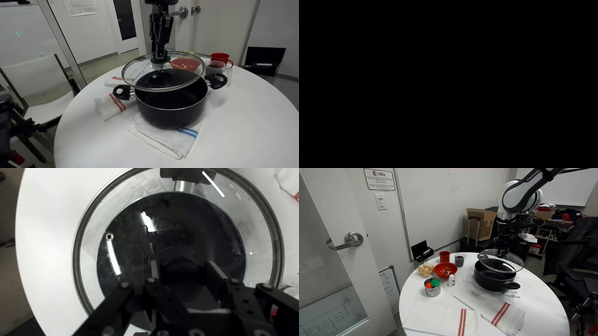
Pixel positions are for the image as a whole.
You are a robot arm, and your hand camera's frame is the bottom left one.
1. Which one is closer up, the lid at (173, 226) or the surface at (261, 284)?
surface at (261, 284)
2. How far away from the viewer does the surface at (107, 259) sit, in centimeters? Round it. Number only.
20
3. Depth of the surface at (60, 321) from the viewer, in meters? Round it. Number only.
0.43
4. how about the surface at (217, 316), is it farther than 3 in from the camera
Yes
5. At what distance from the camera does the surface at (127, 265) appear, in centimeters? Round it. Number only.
20
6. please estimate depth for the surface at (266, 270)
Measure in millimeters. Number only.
383
